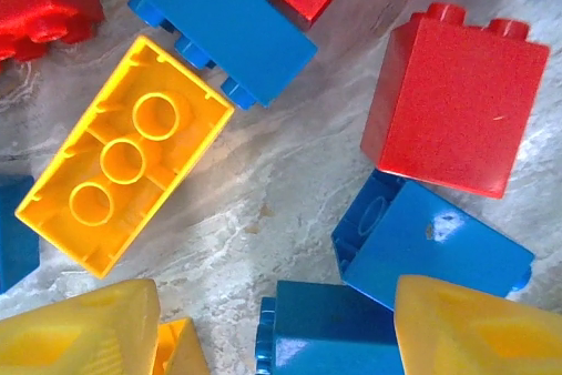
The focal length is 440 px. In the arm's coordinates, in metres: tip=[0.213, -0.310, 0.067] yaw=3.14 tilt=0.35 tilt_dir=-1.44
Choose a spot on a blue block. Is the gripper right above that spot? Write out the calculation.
Blue block: pixel (329, 348)
Going straight down, the gripper lands at: (281, 230)
Error right in the image ≈ 0.013 m
Error up in the image ≈ -0.023 m
Image right, in the arm's axes = (cos(yaw), sin(yaw)) = (cos(3.14), sin(3.14)) = (-1.000, 0.002)
Image up, in the arm's axes = (-sin(yaw), cos(yaw)) = (-0.002, -1.000)
Move = error right * image right + error up * image up = 0.013 * (-1.000, 0.002) + (-0.023) * (-0.002, -1.000) = (-0.013, 0.023) m
Goal = tip + move = (0.213, -0.310) + (-0.013, 0.023) = (0.200, -0.287) m
Length of the move = sqrt((-0.013)^2 + 0.023^2) = 0.026 m
Lined up (within 0.02 m)? 0.026 >= 0.02, so no
